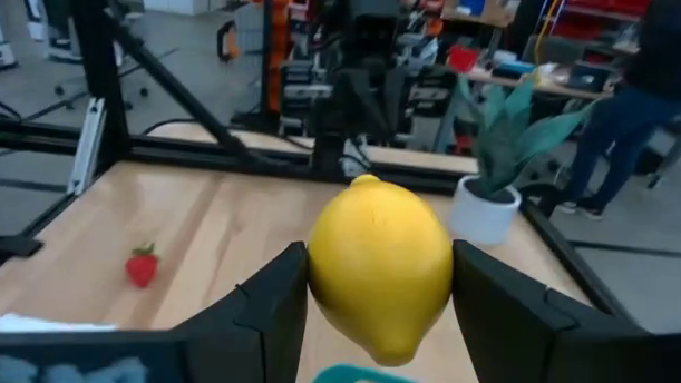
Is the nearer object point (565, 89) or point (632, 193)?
point (565, 89)

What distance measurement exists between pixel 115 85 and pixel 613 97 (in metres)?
2.493

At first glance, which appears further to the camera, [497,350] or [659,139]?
[659,139]

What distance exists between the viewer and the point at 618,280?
1.926 m

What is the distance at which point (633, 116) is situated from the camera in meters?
1.995

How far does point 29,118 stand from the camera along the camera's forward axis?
244.9 cm

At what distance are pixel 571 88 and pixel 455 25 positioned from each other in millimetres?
1594

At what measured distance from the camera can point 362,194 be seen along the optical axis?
10.4 centimetres

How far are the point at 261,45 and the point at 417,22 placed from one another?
3.470ft

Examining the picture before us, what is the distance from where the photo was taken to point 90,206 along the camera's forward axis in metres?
0.504

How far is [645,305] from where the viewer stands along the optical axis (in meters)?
1.780

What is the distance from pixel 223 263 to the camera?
0.448m

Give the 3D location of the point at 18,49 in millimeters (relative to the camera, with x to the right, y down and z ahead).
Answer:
(-3132, -1380, 3518)

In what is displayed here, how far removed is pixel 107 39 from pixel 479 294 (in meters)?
0.619

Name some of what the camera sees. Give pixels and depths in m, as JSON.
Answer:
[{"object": "yellow lemon", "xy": [378, 266], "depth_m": 0.090}]

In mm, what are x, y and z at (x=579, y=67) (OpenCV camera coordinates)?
(1474, -767, 2194)

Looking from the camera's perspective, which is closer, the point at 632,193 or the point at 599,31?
the point at 632,193

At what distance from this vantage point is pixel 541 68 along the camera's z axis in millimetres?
2459
